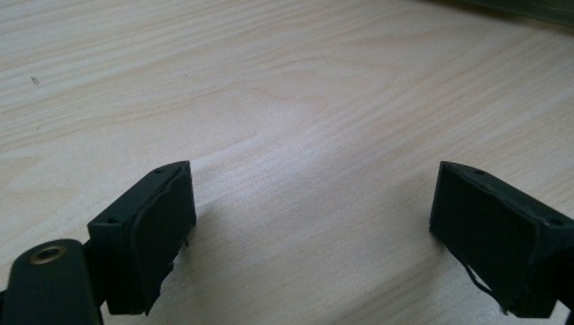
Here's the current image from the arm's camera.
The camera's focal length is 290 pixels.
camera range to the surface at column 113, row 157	0.117 m
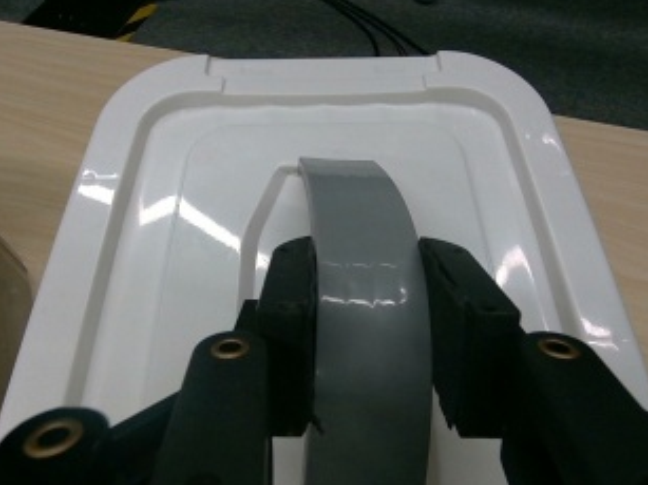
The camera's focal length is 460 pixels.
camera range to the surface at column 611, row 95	1.243 m
